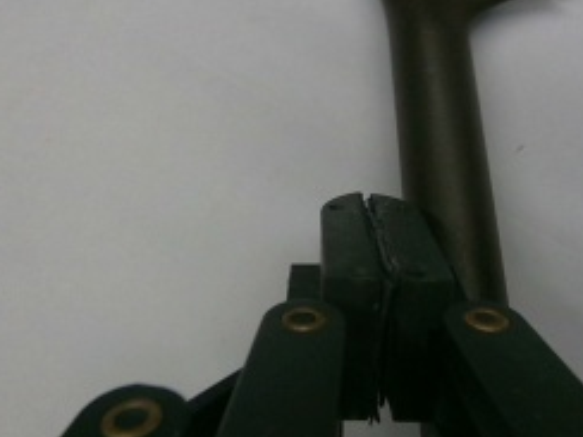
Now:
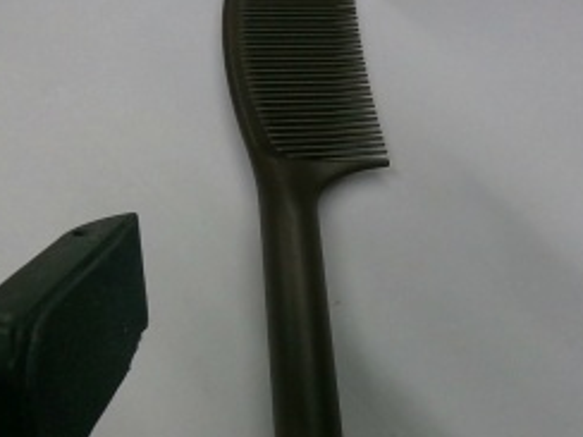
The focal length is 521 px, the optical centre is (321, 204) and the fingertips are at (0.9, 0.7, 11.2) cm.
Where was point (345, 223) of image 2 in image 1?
[508, 61]
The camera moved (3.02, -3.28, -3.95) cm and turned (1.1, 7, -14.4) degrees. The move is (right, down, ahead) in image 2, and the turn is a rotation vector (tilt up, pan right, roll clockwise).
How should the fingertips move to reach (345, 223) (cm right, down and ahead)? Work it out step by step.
In image 1: (508, 61)
Lens distortion: small
With the camera's turn undone = (508, 61) rotated by (-1.1, -7, 14.4) degrees = (466, 118)
Parallax in x = 466 - 345 = 121 px
Pixels from centre = 466 - 321 = 145 px
Depth = (focal length · move right - pixels from centre · move ahead) / parallax = (521 · 3.02 - 145 · (-3.95)) / 121 = (1573.42 - (-572.75)) / 121 = 2146.17 / 121 = 17.7 cm
Right of the camera = (x - centre x) · depth / focal length = (345 - 321) · 17.7 / 521 = 0.8 cm
Down from the camera = (y - centre y) · depth / focal length = (223 - 204) · 17.7 / 521 = 0.6 cm
Offset = (right, down, depth) - fingertips = (0.8, 0.6, 17.7) - (0.9, 0.7, 11.2) = (-0.1, -0.1, 6.5) cm
Between the fingers? no
